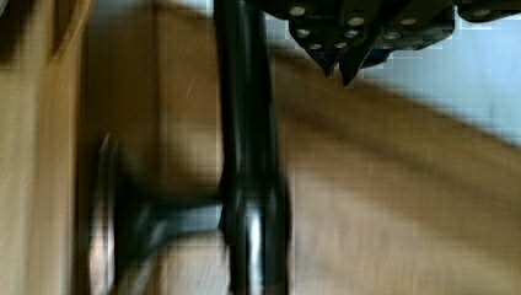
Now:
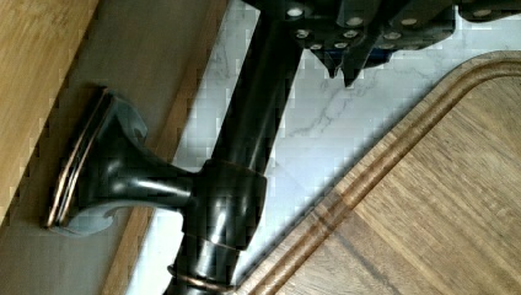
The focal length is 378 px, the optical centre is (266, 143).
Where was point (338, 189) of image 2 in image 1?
out of view
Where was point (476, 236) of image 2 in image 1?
hidden
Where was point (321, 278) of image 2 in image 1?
out of view
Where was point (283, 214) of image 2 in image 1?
out of view
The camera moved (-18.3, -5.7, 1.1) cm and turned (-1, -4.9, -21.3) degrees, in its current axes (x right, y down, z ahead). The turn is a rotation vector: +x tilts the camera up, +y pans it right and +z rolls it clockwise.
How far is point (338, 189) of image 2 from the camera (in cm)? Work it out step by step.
Match in image 1: out of view, so can't triangulate
Depth ≈ 20.7 cm
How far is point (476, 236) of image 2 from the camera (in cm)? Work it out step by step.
Match in image 1: hidden, so can't triangulate
Depth ≈ 20.3 cm
